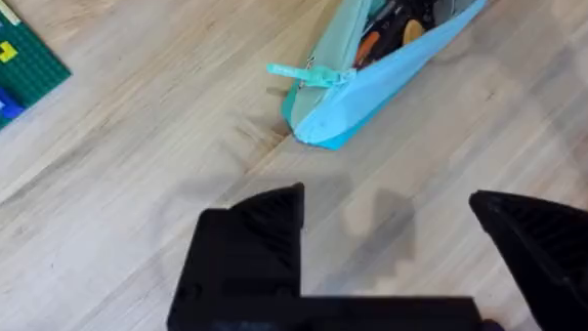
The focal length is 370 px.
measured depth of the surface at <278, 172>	0.396 metres.
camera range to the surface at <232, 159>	0.394 metres.
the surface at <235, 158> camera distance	0.395 metres.
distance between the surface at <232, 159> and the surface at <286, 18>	0.169 metres.
